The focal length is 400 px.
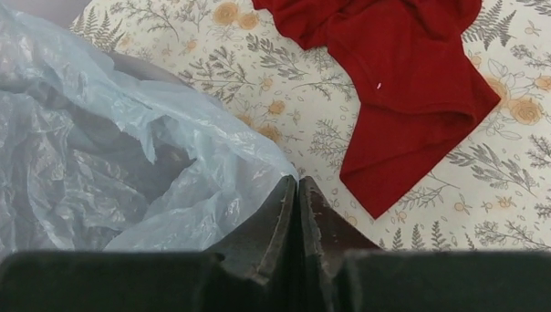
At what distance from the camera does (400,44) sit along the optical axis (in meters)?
0.42

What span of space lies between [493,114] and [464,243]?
0.452ft

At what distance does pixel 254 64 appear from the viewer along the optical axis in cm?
50.9

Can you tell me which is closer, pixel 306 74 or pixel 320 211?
pixel 320 211

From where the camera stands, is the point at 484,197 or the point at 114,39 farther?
the point at 114,39

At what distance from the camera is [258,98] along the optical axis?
49.2cm

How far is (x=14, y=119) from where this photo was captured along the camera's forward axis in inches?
8.30

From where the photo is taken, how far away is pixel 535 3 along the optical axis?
0.42 metres

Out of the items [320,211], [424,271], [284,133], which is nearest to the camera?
[424,271]

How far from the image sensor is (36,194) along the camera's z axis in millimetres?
216

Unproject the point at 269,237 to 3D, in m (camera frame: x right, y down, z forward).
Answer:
(-0.001, 0.018, 0.087)

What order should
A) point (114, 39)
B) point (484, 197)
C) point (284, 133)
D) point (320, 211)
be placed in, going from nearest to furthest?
point (320, 211)
point (484, 197)
point (284, 133)
point (114, 39)

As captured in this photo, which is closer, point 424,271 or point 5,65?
point 424,271

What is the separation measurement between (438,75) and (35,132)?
0.36 meters

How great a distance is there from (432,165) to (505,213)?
81mm

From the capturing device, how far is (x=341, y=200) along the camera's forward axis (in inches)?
16.62

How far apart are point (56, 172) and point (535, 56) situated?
0.45 meters

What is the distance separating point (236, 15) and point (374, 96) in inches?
9.45

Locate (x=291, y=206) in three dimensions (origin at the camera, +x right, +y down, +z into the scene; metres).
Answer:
(0.005, 0.014, 0.110)

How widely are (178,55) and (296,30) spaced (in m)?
0.18

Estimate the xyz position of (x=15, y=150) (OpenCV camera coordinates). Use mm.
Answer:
(-135, -3, 213)

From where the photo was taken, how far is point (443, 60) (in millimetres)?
410

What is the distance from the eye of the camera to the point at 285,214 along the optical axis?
103mm
